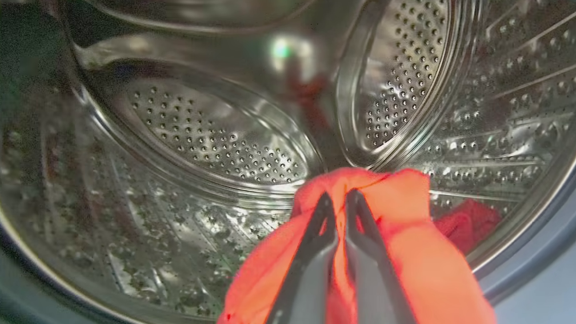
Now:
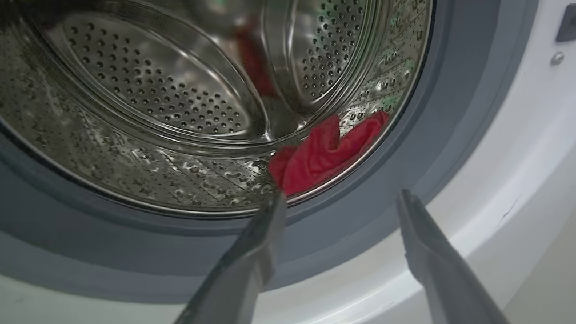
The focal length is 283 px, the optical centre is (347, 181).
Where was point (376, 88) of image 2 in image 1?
[450, 147]
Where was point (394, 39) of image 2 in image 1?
[472, 95]
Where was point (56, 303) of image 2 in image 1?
out of view
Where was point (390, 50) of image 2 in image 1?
[466, 106]
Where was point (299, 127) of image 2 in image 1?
hidden
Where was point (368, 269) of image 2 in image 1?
out of view
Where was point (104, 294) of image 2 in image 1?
out of view
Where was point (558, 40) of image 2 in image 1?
out of view
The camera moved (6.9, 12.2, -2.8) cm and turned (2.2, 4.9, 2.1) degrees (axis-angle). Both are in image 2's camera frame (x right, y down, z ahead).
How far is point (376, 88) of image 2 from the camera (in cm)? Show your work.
Same point in image 1: (450, 147)
Lens distortion: small
With the camera's turn undone = (450, 147) rotated by (-2.2, -4.9, -2.1) degrees = (422, 156)
Shift in y = 156 - 88 = 68 px
Pixels from centre = 156 - 181 = -25 px
Depth = (focal length * move down - pixels from centre * move ahead) / shift = (283 * 12.2 - (-25) * (-2.8)) / 68 = (3452.6 - 70) / 68 = 3382.6 / 68 = 49.7 cm
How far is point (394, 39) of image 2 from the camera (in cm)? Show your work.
Same point in image 1: (472, 95)
Lens distortion: small
With the camera's turn undone = (472, 95) rotated by (-2.2, -4.9, -2.1) degrees = (440, 105)
Shift in y = 105 - 39 = 66 px
Pixels from centre = 105 - 181 = -76 px
Depth = (focal length * move down - pixels from centre * move ahead) / shift = (283 * 12.2 - (-76) * (-2.8)) / 66 = (3452.6 - 212.8) / 66 = 3239.8 / 66 = 49.1 cm
